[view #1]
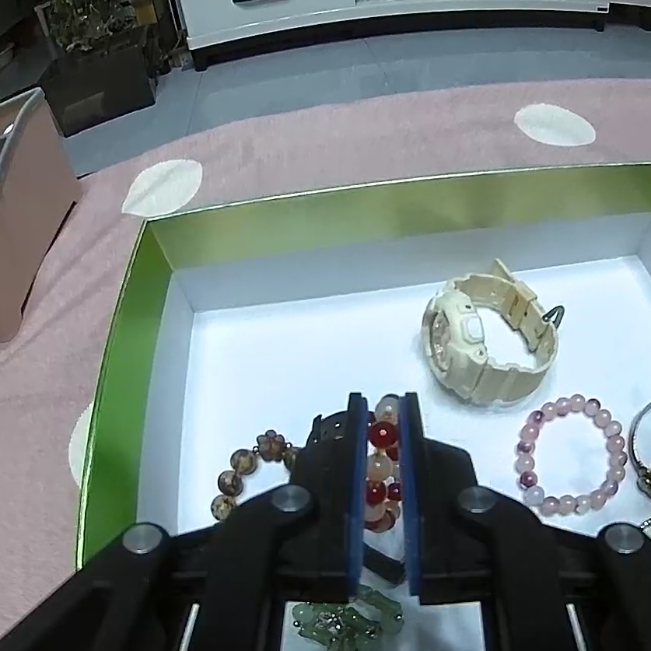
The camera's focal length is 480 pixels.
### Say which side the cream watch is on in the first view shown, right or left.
right

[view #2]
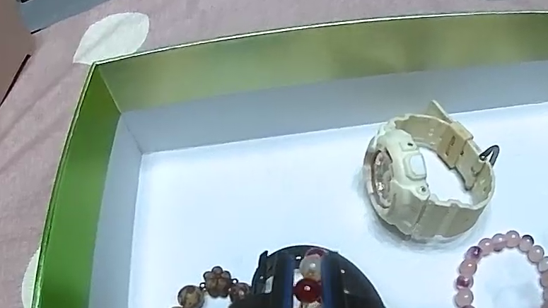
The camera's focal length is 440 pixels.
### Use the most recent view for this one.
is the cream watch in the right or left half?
right

